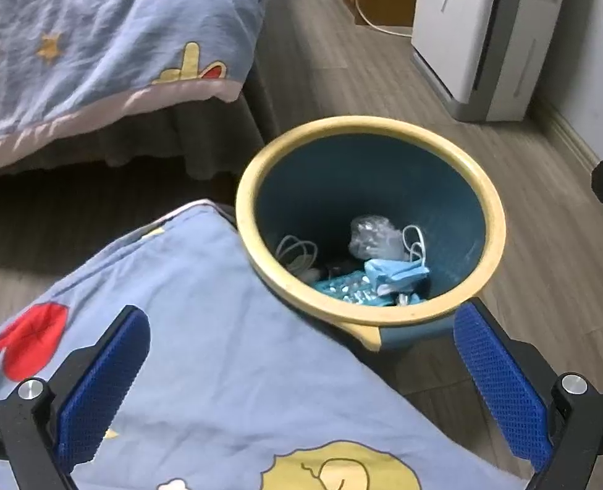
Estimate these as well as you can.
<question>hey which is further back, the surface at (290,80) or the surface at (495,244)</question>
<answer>surface at (290,80)</answer>
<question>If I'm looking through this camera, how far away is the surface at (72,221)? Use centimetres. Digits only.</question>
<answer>66.9</answer>
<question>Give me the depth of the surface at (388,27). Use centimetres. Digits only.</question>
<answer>125.5</answer>
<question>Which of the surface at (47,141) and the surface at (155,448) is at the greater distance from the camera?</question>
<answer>surface at (47,141)</answer>
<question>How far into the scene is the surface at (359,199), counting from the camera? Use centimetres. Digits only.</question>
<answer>49.8</answer>
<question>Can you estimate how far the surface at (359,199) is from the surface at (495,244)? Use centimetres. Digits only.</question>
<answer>21.6</answer>
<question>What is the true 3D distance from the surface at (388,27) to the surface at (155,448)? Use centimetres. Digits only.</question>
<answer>147.6</answer>
